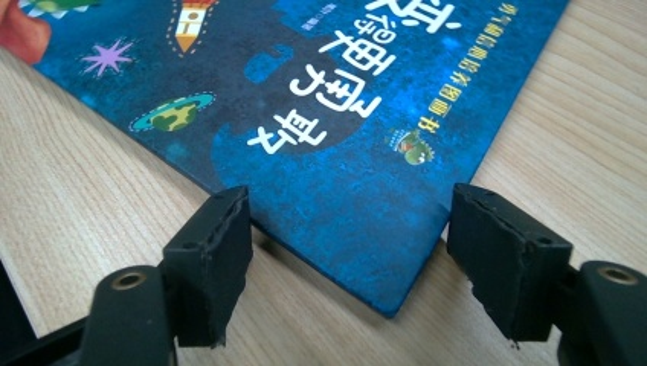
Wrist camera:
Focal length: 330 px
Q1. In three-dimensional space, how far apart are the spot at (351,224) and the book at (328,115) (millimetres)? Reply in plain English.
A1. 42 mm or so.

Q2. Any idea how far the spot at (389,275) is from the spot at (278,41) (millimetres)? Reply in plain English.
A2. Roughly 106 mm.

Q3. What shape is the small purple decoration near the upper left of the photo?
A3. It is shaped like a spiky star.

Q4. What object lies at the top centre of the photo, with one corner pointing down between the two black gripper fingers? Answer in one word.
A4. Book

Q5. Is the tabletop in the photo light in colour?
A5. Yes, the tabletop is a light wood colour.

